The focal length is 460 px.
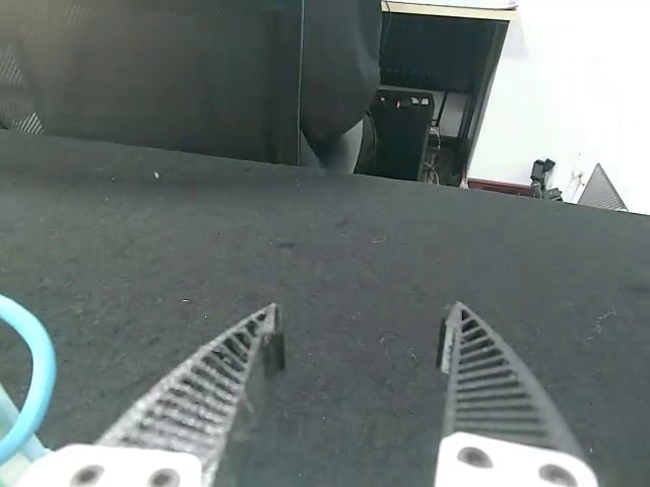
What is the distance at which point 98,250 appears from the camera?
34.6 cm

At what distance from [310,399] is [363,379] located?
0.105ft

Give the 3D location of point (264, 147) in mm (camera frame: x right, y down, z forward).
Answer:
(-57, -96, 489)

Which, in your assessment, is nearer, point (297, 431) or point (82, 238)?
point (297, 431)

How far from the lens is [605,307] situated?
0.997ft

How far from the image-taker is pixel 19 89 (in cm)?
50.0

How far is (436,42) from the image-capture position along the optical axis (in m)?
1.043

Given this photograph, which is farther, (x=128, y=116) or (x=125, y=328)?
(x=128, y=116)

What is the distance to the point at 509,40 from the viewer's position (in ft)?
2.969

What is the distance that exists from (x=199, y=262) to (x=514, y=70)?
83.5cm

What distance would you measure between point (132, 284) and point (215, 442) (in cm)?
25.8

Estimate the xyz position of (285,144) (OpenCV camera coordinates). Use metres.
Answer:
(-0.034, -0.098, 0.483)

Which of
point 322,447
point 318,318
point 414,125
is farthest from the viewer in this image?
point 414,125

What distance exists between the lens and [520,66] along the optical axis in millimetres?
913

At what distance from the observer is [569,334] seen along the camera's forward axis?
28.7cm

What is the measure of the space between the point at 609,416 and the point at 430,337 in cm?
10.0

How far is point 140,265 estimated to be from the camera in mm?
333

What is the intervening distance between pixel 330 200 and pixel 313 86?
4.85 inches

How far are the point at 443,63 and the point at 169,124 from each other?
779mm

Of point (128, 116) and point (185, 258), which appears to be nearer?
point (185, 258)

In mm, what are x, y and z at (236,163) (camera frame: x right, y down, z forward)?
(-80, -72, 447)

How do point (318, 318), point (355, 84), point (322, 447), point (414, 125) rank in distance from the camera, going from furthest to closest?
point (414, 125), point (355, 84), point (318, 318), point (322, 447)

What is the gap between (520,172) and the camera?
1.004 m
